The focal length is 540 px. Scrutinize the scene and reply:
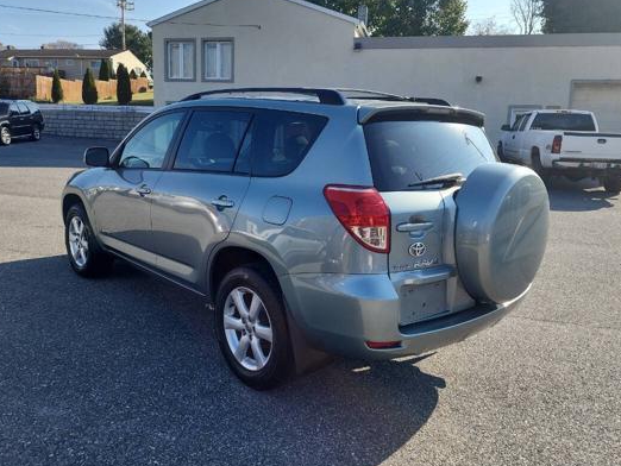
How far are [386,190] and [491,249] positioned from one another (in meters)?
0.68

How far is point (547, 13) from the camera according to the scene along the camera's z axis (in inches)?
1267

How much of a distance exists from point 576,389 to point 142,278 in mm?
4051

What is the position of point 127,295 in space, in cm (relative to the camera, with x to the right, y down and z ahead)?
(-172, 59, 506)

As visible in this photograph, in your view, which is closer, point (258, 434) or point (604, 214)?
point (258, 434)

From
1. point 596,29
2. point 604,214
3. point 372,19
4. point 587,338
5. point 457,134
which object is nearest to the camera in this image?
point 457,134

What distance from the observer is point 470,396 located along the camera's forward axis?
3436 mm

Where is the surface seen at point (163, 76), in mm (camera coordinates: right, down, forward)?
(-6173, -6575, 22300)

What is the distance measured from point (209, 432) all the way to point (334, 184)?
4.96 feet

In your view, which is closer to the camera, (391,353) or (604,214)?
(391,353)

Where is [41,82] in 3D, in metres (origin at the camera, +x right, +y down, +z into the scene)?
(-21.81, -12.18, 42.89)

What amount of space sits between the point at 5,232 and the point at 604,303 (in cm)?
745

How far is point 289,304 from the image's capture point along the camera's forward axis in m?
3.07

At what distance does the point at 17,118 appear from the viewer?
2079 centimetres

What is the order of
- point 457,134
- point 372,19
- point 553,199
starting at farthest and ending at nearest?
point 372,19 > point 553,199 > point 457,134

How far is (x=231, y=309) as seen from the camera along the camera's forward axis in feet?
11.7

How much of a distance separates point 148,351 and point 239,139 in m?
1.68

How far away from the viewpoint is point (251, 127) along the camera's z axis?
359 centimetres

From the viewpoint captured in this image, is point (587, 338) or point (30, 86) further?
point (30, 86)

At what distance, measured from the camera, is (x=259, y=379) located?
3334mm

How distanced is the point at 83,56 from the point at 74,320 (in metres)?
67.1

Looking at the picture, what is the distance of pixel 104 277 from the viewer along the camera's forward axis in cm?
554

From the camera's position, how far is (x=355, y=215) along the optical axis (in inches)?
109
